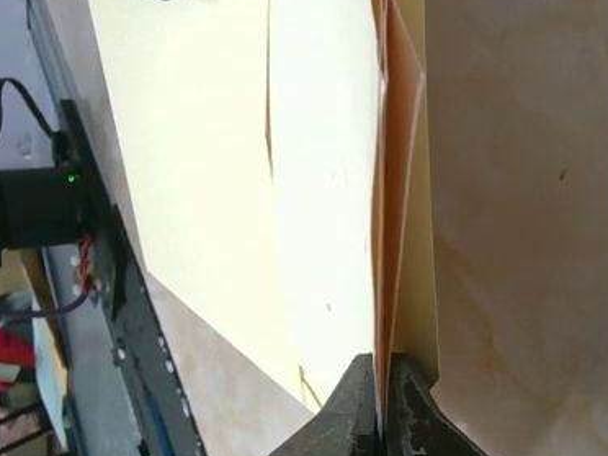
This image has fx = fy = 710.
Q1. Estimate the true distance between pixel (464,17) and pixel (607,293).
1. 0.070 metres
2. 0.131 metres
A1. 1

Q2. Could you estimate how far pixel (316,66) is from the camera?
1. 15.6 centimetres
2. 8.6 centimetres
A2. 1

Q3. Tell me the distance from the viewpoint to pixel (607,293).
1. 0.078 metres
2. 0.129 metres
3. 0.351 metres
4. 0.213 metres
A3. 2

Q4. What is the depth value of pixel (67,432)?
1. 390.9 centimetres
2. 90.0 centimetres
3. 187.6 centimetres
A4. 2

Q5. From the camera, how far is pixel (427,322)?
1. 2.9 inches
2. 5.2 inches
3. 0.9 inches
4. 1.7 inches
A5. 2

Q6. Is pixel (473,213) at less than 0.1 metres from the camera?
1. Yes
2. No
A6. 2

